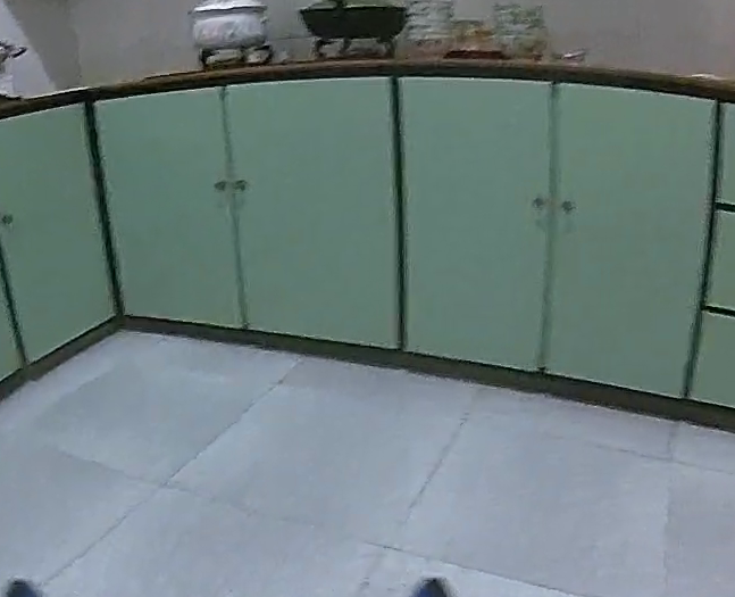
Q: distance camera the surface at <596, 307>
A rough figure will do.
A: 1.6 metres
Q: Which is nearer to us in this shot, the surface at <487, 34> or the surface at <500, 510>?
A: The surface at <500, 510>
Q: Does the gap between the lens and the surface at <367, 0> exceed 1 metre?
A: Yes
Q: Give me the direct distance from the surface at <367, 0> to the surface at <628, 262>. A rough figure will do.
A: 1.0 metres
Q: How far away does the surface at <218, 432> sit from the point where this was shot? A rough figure will do.
A: 1.5 metres
Q: Does the surface at <628, 262> fall at a range of less than 4 metres from the camera?
A: Yes
Q: At what distance from the camera does the surface at <521, 308> appear? A rough figure will do.
A: 1.7 metres
